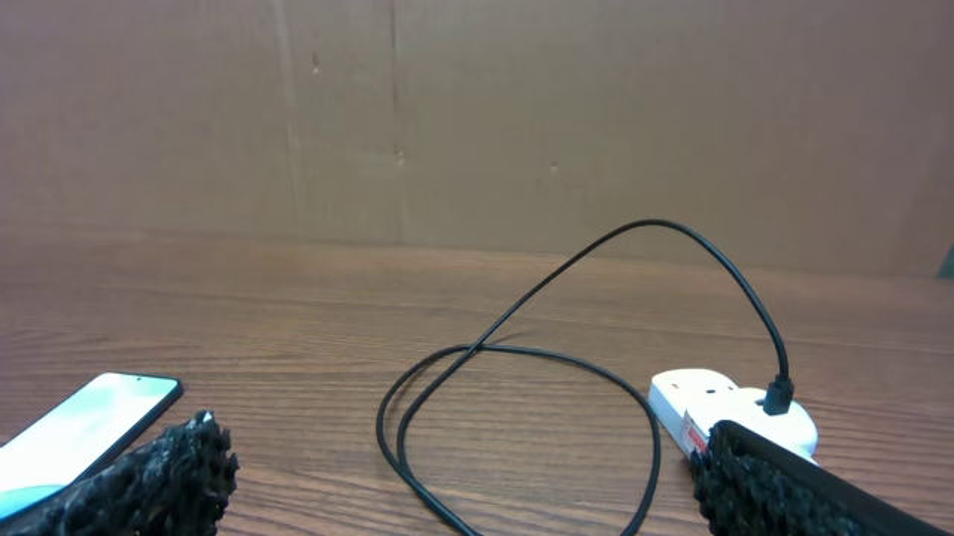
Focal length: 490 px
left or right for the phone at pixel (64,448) Going by the photo, left.
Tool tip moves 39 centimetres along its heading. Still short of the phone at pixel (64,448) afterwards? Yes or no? No.
